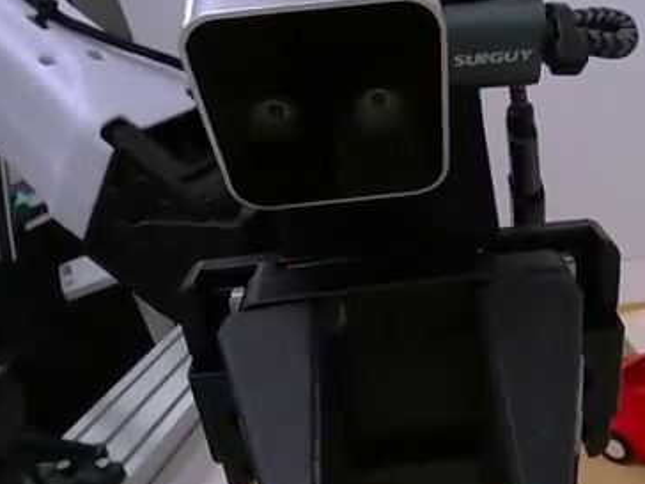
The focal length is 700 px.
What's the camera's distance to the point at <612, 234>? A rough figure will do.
76 centimetres.
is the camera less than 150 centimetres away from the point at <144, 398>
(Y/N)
Y.
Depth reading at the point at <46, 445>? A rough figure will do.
62 centimetres.
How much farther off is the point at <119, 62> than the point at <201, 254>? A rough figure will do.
5 centimetres.
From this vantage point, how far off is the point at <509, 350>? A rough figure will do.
13 centimetres.
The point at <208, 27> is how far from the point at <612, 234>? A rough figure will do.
73 centimetres.
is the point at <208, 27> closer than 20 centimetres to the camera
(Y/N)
Y.
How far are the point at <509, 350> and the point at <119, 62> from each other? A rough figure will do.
23 centimetres.
